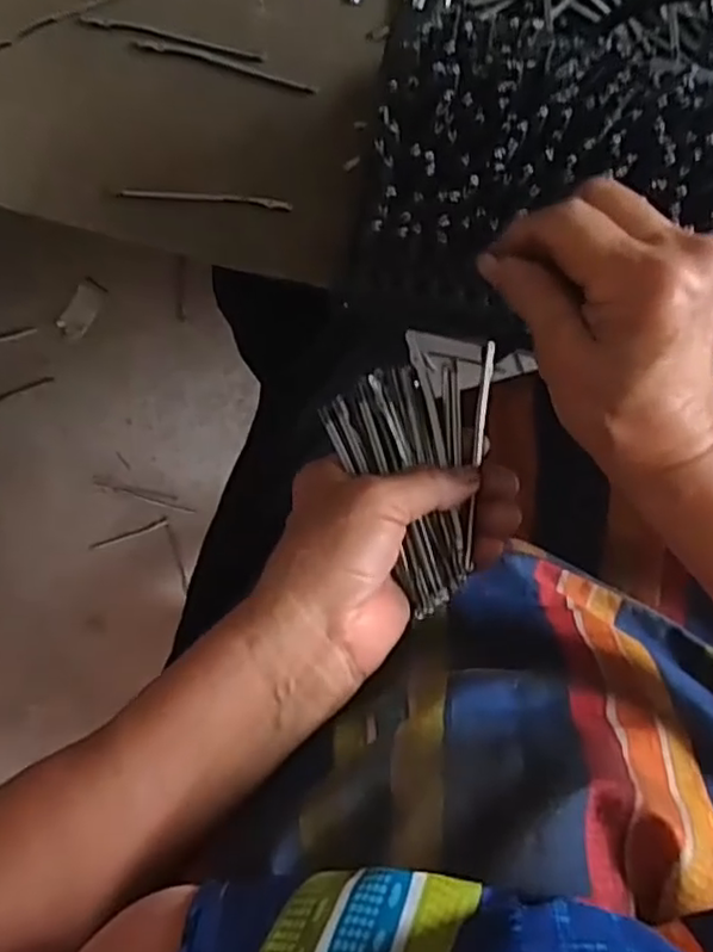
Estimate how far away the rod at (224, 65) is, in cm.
44.0
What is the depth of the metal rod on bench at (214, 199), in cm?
44.6
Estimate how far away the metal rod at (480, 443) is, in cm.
34.8
